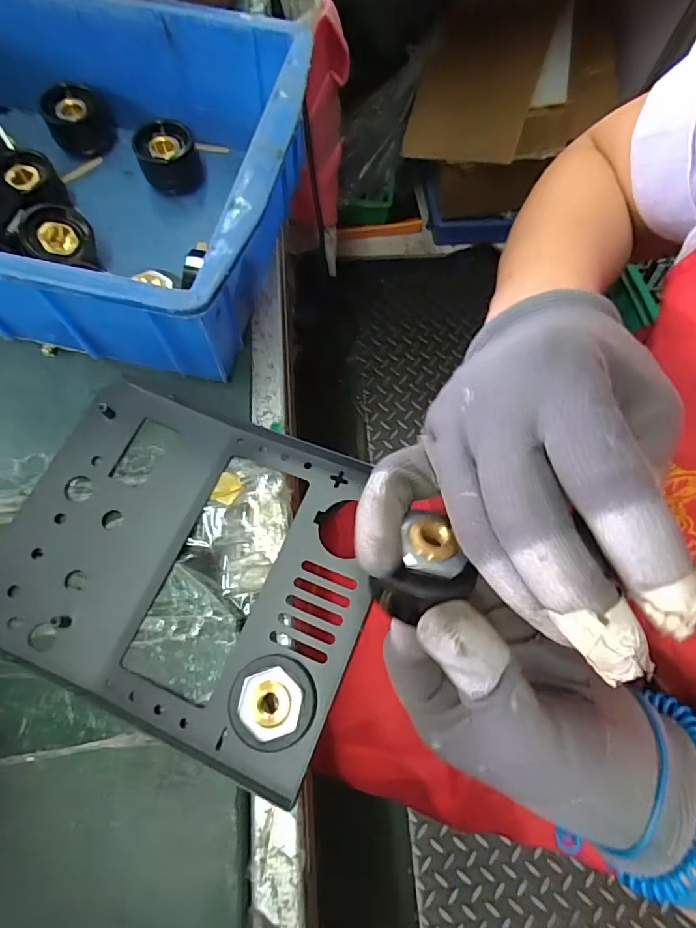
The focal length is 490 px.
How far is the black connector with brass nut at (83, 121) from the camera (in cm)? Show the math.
Edge pixels: (43, 119), (114, 120)
True size ≈ 4.9 cm
Apparent size = √((114 - 43)² + (120 - 119)²) = 71 px
Depth = focal length · true size / apparent size = 490 · 4.9 / 71 = 33.8 cm
